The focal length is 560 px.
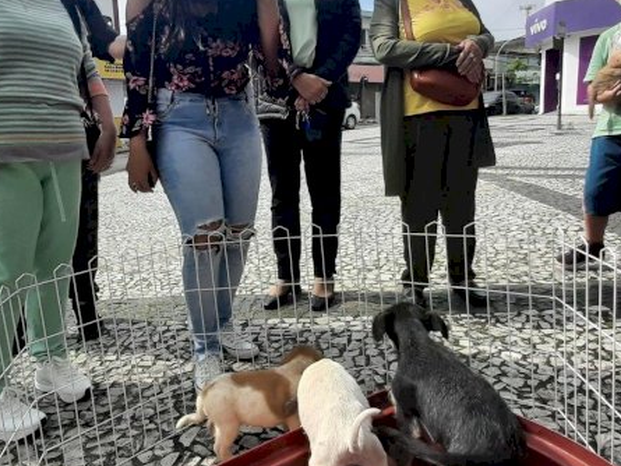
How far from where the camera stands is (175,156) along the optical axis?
1.67 m

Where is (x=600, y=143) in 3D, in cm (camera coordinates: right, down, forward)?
(124, -40, 253)

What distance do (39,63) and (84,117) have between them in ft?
1.51

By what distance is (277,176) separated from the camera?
248 centimetres

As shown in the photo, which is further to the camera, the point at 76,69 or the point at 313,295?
the point at 313,295

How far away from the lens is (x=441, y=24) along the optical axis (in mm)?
2226

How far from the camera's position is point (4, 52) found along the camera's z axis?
142cm

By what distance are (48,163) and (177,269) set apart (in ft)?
6.00

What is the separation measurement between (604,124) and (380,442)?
1.97 metres

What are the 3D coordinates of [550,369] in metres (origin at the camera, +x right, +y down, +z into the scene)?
(0.74, 0.42, 1.89)

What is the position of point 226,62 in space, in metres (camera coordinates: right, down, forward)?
(-0.26, -0.54, 1.71)

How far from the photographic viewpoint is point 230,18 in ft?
5.61

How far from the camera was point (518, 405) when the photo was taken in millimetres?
1711

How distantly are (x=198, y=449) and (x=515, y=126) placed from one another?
1602 cm

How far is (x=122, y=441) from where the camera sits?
1.58 metres

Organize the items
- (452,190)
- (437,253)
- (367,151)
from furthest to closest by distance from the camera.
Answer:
(367,151) > (437,253) > (452,190)

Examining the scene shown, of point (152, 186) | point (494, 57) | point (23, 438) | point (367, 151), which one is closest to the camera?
point (23, 438)

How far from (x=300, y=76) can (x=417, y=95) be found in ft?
1.60

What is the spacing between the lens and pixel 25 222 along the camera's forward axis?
1.51 m

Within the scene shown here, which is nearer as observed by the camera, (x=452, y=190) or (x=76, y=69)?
(x=76, y=69)

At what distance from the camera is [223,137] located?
1730 mm

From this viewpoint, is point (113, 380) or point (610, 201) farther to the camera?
point (610, 201)

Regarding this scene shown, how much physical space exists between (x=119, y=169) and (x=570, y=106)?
16.0 meters
